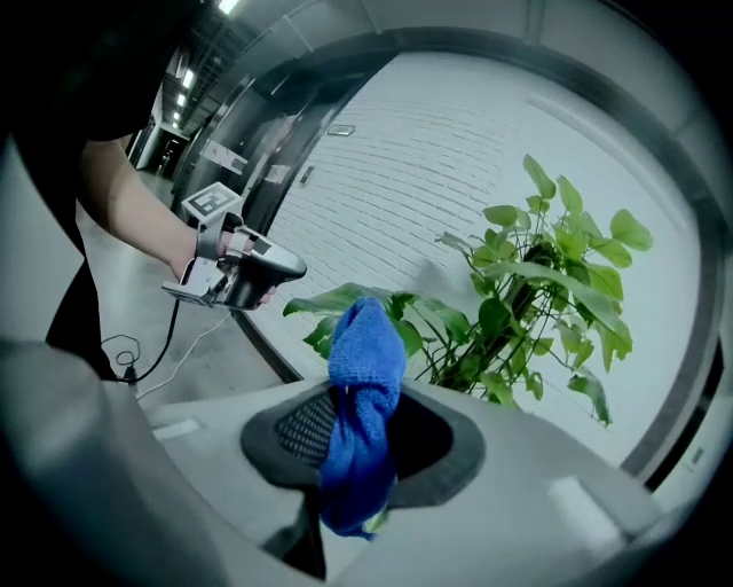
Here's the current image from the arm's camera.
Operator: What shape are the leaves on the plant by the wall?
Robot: Broad, mostly oval or heart-like
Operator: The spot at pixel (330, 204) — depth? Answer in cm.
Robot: around 106.8 centimetres
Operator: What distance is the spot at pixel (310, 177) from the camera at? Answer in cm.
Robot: around 115.2 centimetres
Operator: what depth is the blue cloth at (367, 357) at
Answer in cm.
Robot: around 8.3 centimetres
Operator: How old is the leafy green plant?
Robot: Can't tell from the photo
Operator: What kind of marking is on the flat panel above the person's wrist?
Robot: It has a blocky black-and-white square marker printed on it.
